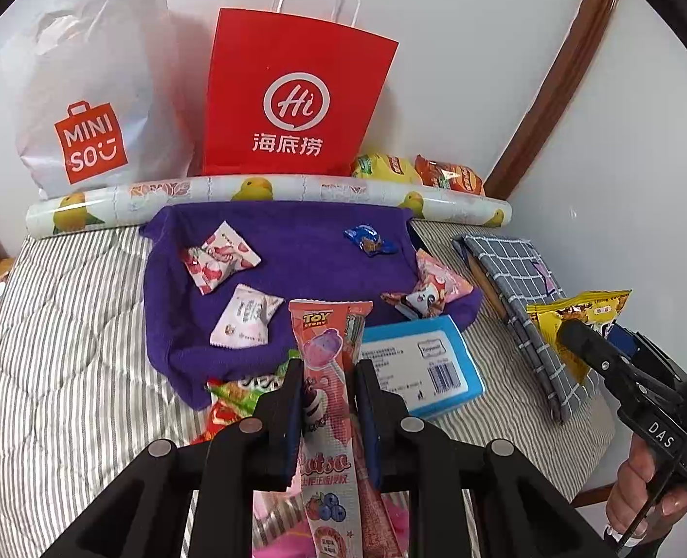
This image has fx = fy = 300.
Q: distance between the surface at (541, 258) and the surface at (130, 398), in m? No need to be exact.

Roughly 0.69 m

Determine the distance from the surface at (284, 356) to the surface at (164, 410). Report lengths in m. No need to be exact.

Roughly 0.12 m

Which object, the surface at (164, 410) or the surface at (352, 39), has more distance to the camera?

The surface at (352, 39)

